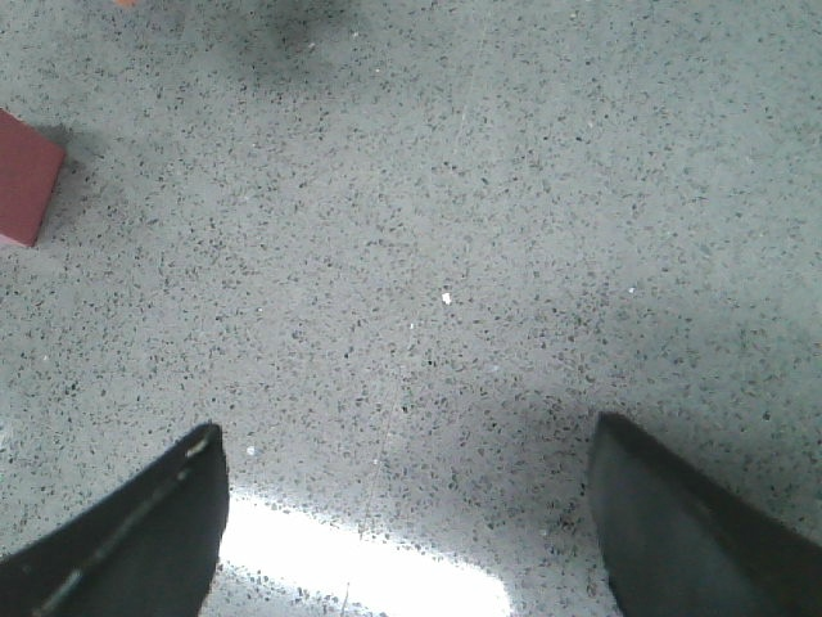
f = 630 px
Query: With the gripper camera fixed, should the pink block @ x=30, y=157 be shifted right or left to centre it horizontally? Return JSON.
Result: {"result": "right"}
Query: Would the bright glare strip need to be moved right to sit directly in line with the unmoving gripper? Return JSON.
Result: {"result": true}
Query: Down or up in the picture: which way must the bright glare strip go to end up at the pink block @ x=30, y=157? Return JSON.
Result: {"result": "up"}
